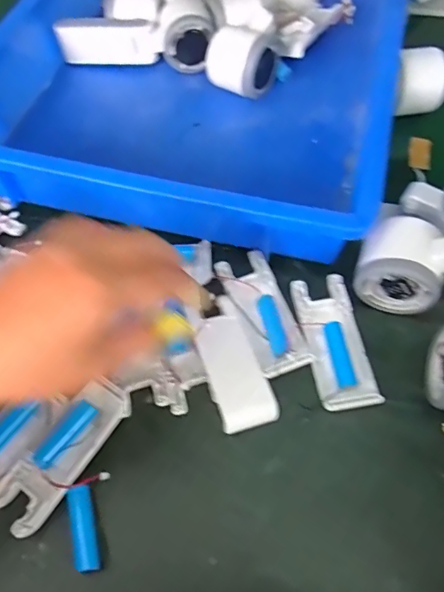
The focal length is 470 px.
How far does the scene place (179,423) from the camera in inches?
13.39

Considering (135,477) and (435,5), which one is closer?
(135,477)

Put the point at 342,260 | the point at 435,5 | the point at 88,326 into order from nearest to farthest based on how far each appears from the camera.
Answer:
the point at 88,326 < the point at 342,260 < the point at 435,5

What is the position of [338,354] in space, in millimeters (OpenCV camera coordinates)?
(85, 43, 348)

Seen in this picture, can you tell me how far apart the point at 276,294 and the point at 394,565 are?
0.647ft

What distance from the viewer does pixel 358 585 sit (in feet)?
0.953

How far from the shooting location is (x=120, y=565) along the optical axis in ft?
0.991

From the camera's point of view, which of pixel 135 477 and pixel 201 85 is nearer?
pixel 135 477

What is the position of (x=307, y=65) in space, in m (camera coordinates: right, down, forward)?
(0.091, -0.246, 0.504)

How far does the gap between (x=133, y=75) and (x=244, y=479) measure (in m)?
0.424

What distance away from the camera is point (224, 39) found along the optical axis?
0.461 metres

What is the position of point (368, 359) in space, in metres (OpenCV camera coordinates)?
(0.107, 0.047, 0.345)

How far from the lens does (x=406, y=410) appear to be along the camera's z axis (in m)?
0.327

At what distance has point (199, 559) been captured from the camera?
0.994ft

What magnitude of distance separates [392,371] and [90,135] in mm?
361

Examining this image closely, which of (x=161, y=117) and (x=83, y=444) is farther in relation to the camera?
(x=161, y=117)

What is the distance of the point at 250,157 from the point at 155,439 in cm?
27.8

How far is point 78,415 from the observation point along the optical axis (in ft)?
1.054

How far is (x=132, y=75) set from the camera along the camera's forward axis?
51.2 centimetres

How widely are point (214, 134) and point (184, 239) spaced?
139 millimetres

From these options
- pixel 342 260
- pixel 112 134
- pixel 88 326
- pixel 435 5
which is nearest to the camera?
pixel 88 326

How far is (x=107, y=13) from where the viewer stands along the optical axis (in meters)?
0.501

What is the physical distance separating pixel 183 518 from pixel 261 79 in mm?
399
